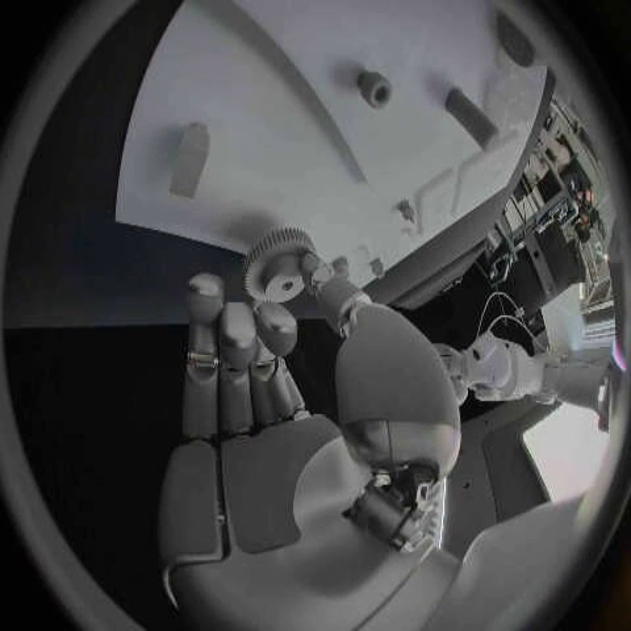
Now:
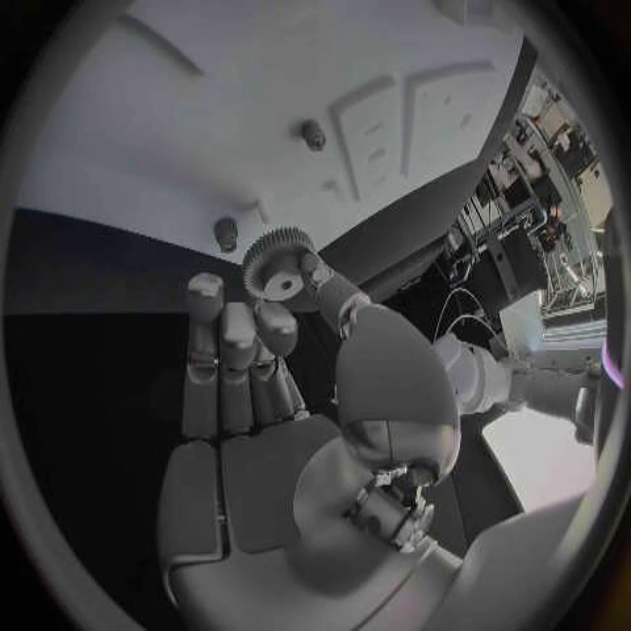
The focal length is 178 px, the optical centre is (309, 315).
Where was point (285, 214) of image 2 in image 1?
[375, 248]
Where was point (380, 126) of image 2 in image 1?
[442, 192]
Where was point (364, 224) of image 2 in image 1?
[421, 245]
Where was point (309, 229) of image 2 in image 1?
[385, 254]
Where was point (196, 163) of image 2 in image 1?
[339, 222]
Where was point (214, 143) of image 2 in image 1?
[353, 212]
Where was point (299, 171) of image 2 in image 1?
[391, 223]
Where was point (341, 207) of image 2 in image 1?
[409, 238]
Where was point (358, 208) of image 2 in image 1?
[419, 236]
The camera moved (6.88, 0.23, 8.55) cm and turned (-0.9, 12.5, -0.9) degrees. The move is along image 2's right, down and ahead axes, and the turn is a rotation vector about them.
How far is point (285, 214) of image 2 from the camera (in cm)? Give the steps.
Match in image 1: (375, 248)
Lens distortion: too large to triangulate
Depth ≈ 17.8 cm
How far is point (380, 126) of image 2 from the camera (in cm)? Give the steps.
Match in image 1: (442, 192)
Lens distortion: too large to triangulate
Depth ≈ 10.9 cm
